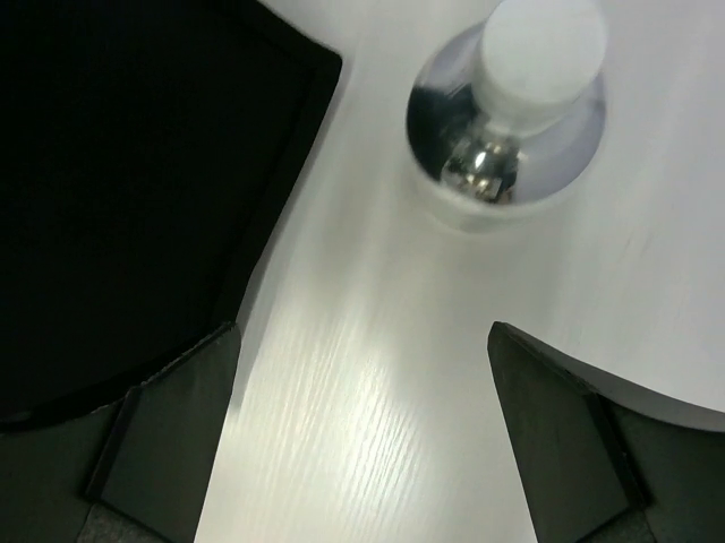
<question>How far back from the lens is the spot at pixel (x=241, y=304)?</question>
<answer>290 millimetres</answer>
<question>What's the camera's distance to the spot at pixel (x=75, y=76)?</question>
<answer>288 millimetres</answer>
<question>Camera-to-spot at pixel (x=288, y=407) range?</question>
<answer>287 millimetres</answer>
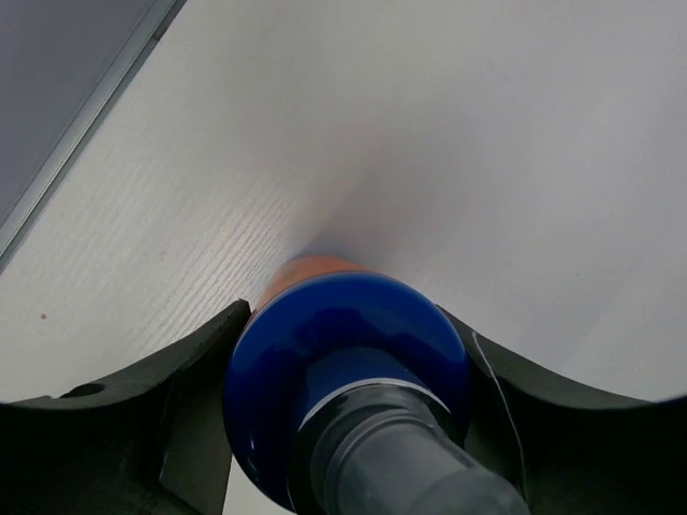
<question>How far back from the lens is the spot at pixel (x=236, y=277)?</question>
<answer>220 millimetres</answer>
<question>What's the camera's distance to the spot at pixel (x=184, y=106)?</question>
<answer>211 millimetres</answer>
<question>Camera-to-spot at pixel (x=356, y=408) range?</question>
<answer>72 millimetres</answer>
